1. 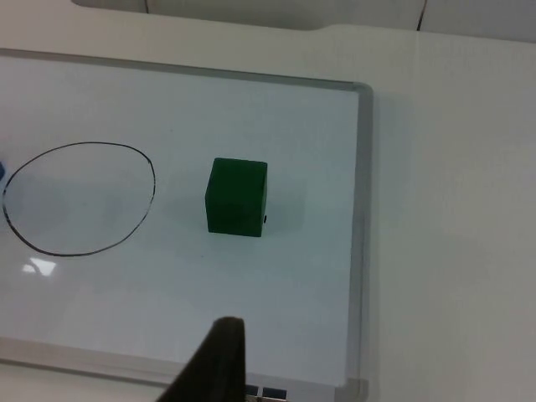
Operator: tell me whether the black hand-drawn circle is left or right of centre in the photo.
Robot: left
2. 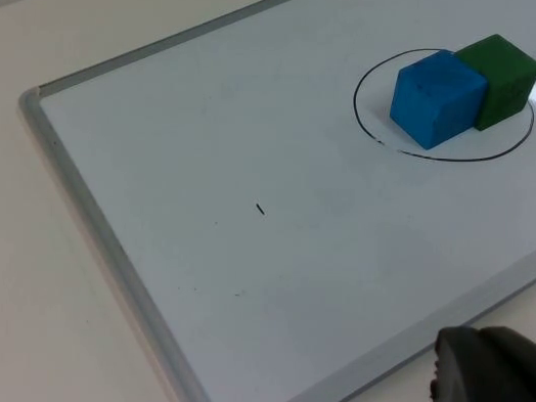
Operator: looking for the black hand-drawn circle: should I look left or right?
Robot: right
